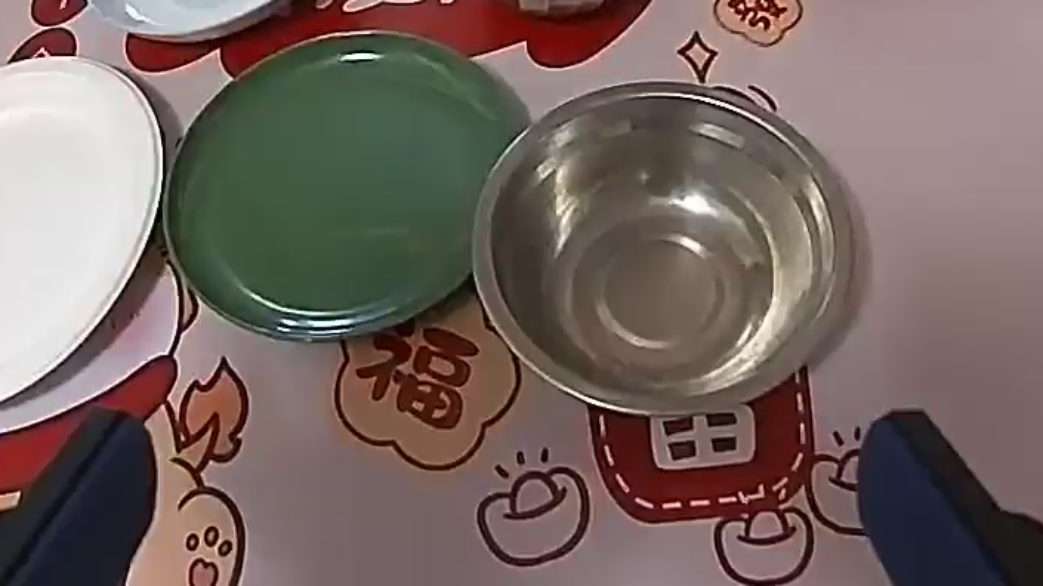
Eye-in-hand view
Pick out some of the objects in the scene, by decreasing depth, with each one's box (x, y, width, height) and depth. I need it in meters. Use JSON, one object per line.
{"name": "green plate", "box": [164, 33, 364, 307], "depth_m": 0.436}
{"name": "large metal bowl", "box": [472, 84, 382, 332], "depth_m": 0.404}

